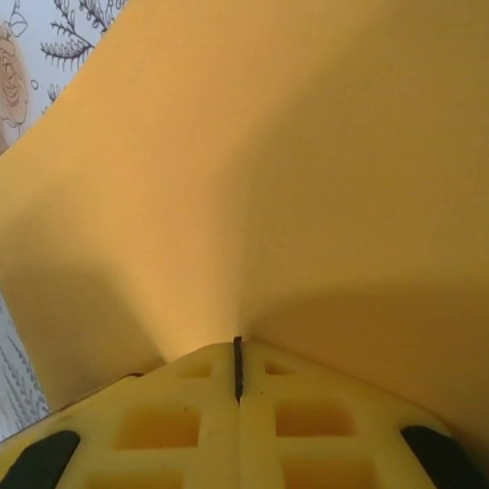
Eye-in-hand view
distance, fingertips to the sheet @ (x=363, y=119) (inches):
2.1
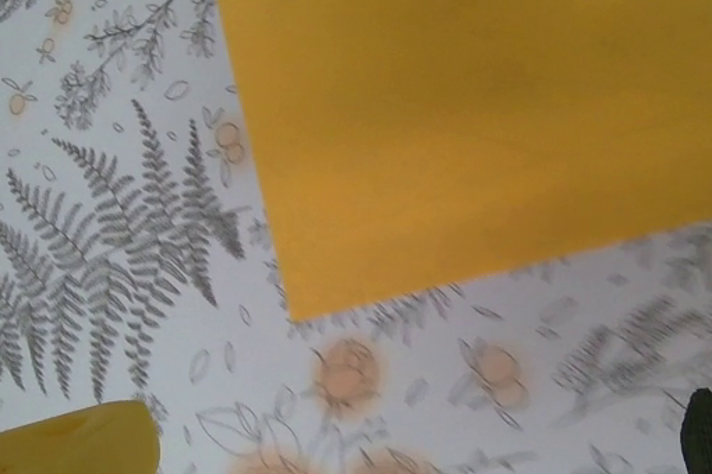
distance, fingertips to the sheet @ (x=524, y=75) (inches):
3.5
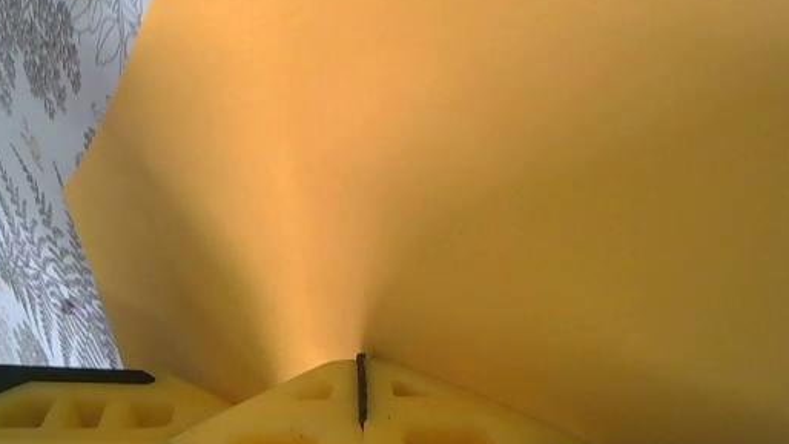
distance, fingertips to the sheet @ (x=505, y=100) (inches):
2.1
